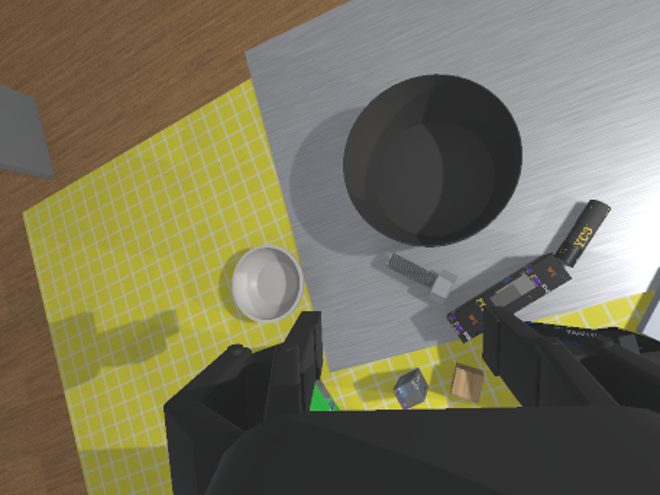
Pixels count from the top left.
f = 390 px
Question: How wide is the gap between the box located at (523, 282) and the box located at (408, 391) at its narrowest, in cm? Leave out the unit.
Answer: 6.1

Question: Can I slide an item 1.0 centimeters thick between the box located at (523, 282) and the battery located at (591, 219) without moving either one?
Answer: no

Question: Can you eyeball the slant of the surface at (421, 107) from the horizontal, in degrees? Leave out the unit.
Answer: 74

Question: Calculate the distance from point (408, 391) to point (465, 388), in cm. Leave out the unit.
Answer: 6.1

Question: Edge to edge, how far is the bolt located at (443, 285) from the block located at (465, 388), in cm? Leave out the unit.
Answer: 6.5

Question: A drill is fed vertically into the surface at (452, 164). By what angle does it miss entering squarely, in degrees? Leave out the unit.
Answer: 0

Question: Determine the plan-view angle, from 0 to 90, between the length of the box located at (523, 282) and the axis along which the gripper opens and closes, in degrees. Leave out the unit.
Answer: 31

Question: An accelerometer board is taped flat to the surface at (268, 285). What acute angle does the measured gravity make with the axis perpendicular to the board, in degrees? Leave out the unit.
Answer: 0

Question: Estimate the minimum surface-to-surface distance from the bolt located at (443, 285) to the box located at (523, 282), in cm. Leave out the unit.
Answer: 1.2

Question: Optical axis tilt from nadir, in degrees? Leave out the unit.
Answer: 19

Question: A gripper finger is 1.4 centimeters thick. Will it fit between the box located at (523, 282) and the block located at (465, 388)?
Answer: yes

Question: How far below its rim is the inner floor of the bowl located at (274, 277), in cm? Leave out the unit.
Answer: 2.7

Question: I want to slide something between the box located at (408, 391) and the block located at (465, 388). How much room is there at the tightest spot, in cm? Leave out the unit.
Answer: 2.4

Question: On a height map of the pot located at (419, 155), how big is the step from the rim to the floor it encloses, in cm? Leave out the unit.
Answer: 7.8

